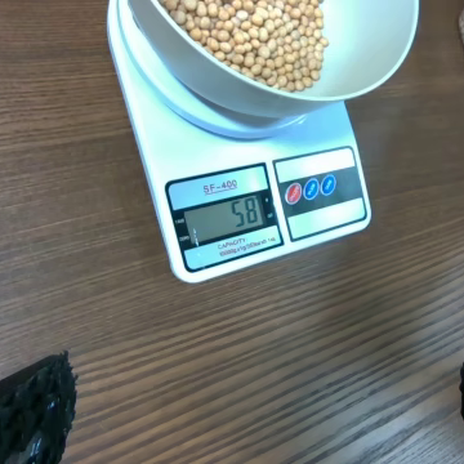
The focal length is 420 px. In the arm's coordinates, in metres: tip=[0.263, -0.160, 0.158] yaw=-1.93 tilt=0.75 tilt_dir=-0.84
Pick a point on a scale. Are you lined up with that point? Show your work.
Scale: at (258, 182)
Where the gripper would land if lowered straight down: (161, 337)
Error right in the image ≈ 0.052 m
Error up in the image ≈ 0.098 m
Image right, in the arm's axes = (cos(yaw), sin(yaw)) = (cos(-1.93), sin(-1.93)) = (-0.352, -0.936)
Image up, in the arm's axes = (-sin(yaw), cos(yaw)) = (0.936, -0.352)
Move = error right · image right + error up · image up = 0.052 · (-0.352, -0.936) + 0.098 · (0.936, -0.352) = (0.073, -0.083) m
Goal = tip + move = (0.263, -0.160) + (0.073, -0.083) = (0.336, -0.243) m
Distance to move = √(0.073² + (-0.083)²) = 0.111 m
Lined up (within 0.02 m)? 0.111 ≥ 0.02, so no
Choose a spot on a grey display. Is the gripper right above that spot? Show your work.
Grey display: at (232, 217)
Where the gripper would land if lowered straight down: (161, 337)
Error right in the image ≈ 0.036 m
Error up in the image ≈ 0.074 m
Image right, in the arm's axes = (cos(yaw), sin(yaw)) = (cos(-1.93), sin(-1.93)) = (-0.352, -0.936)
Image up, in the arm's axes = (-sin(yaw), cos(yaw)) = (0.936, -0.352)
Move = error right · image right + error up · image up = 0.036 · (-0.352, -0.936) + 0.074 · (0.936, -0.352) = (0.057, -0.060) m
Goal = tip + move = (0.263, -0.160) + (0.057, -0.060) = (0.320, -0.220) m
Distance to move = √(0.057² + (-0.060)²) = 0.083 m
Lined up (within 0.02 m)? 0.083 ≥ 0.02, so no
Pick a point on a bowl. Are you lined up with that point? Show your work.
Bowl: at (370, 27)
Where the gripper would land if lowered straight down: (161, 337)
Error right in the image ≈ 0.105 m
Error up in the image ≈ 0.192 m
Image right, in the arm's axes = (cos(yaw), sin(yaw)) = (cos(-1.93), sin(-1.93)) = (-0.352, -0.936)
Image up, in the arm's axes = (-sin(yaw), cos(yaw)) = (0.936, -0.352)
Move = error right · image right + error up · image up = 0.105 · (-0.352, -0.936) + 0.192 · (0.936, -0.352) = (0.143, -0.166) m
Goal = tip + move = (0.263, -0.160) + (0.143, -0.166) = (0.406, -0.326) m
Distance to move = √(0.143² + (-0.166)²) = 0.219 m
Lined up (within 0.02 m)? 0.219 ≥ 0.02, so no
